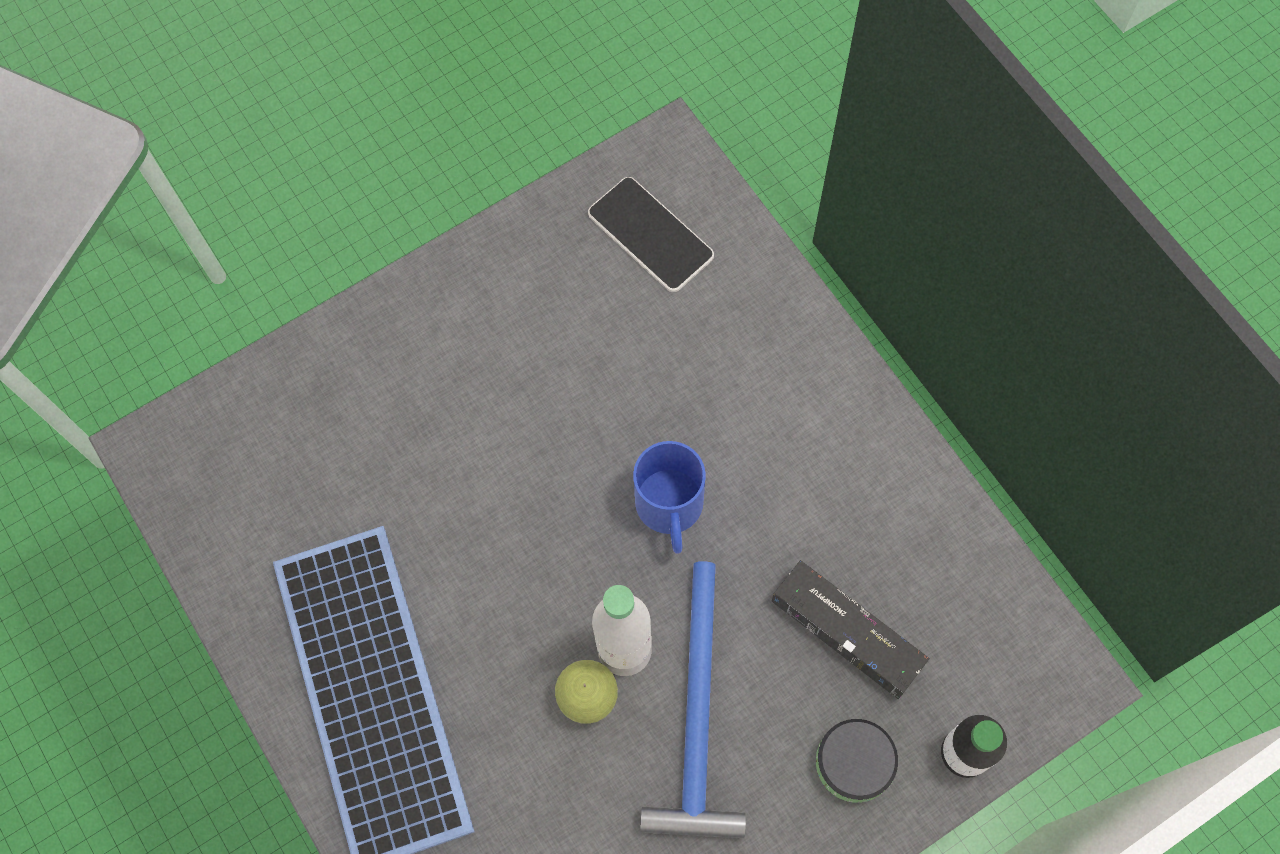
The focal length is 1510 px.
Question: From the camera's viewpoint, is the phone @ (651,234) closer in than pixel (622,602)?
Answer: No

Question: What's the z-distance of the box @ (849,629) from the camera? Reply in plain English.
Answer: 1.6 m, roughly.

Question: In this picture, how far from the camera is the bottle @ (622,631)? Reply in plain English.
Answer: Maybe 1.5 m.

